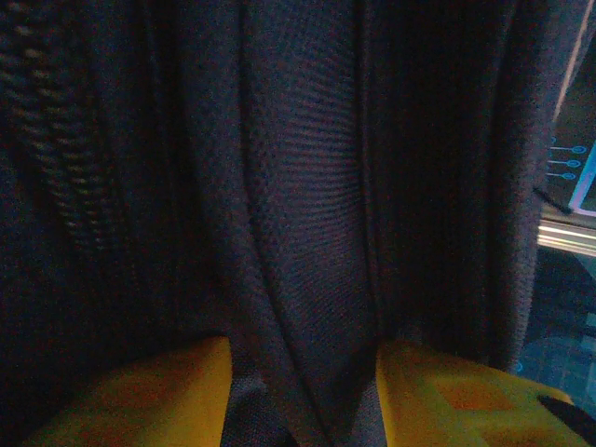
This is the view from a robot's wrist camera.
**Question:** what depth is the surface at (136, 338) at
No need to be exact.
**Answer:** roughly 3 inches

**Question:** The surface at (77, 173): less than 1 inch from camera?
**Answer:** nope

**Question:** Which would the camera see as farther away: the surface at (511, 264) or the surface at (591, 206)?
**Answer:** the surface at (591, 206)

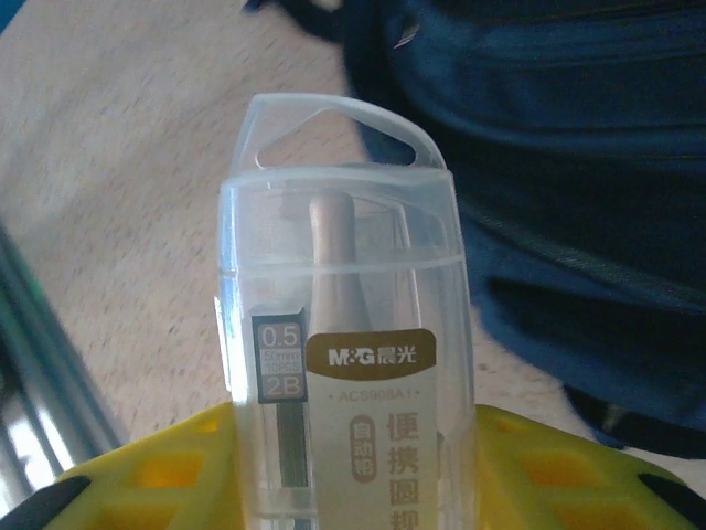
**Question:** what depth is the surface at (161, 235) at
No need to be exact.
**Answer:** roughly 12 inches

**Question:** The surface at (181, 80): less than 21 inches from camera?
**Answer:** yep

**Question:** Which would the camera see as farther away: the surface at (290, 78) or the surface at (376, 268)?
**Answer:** the surface at (290, 78)

